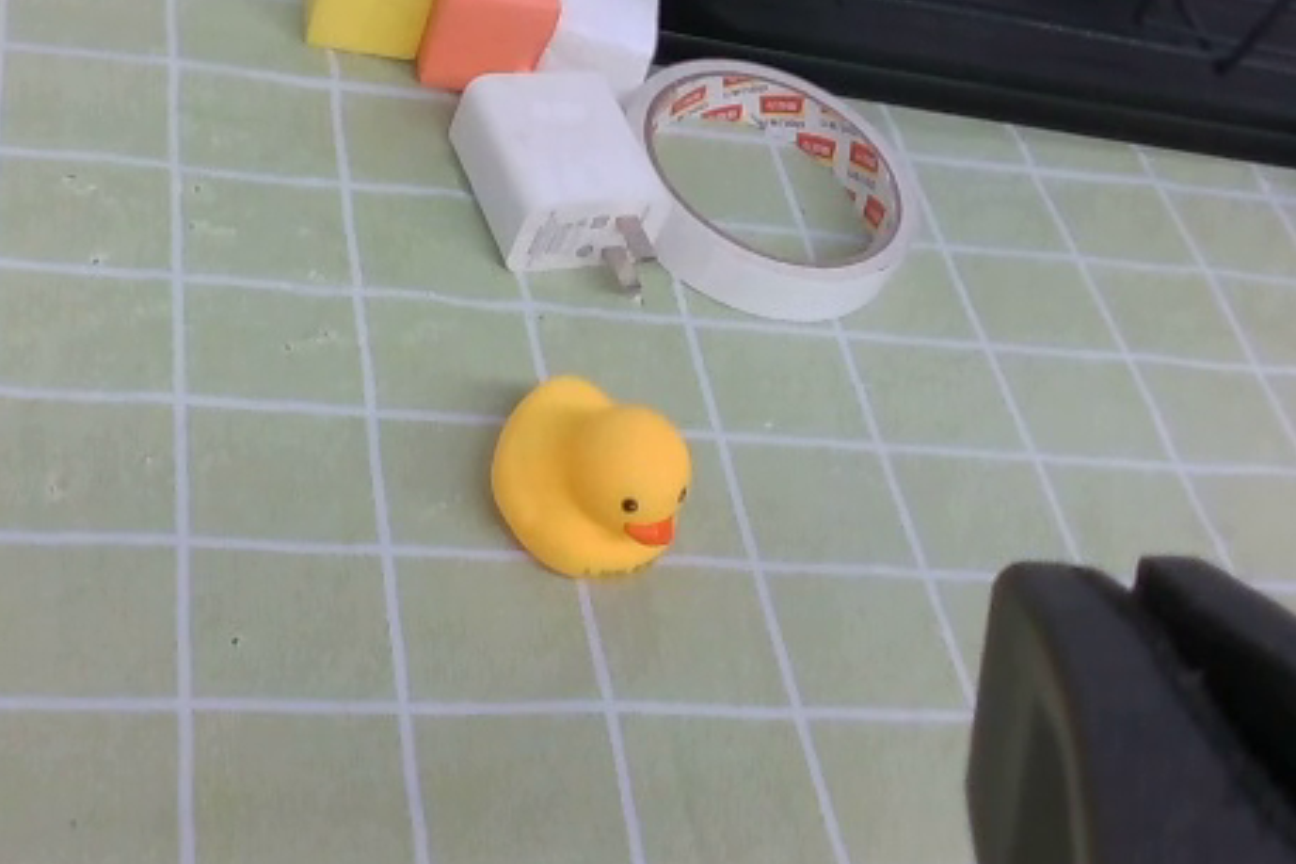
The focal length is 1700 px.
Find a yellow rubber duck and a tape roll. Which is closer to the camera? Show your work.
Yellow rubber duck: pixel (588, 467), depth ≈ 39.6 cm
Tape roll: pixel (763, 100), depth ≈ 54.1 cm
Depths: 39.6 < 54.1
Answer: yellow rubber duck
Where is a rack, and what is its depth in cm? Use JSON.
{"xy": [1204, 24], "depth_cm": 62.8}
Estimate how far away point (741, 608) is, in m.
0.418
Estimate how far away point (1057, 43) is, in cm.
58.8
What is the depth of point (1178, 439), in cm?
50.3
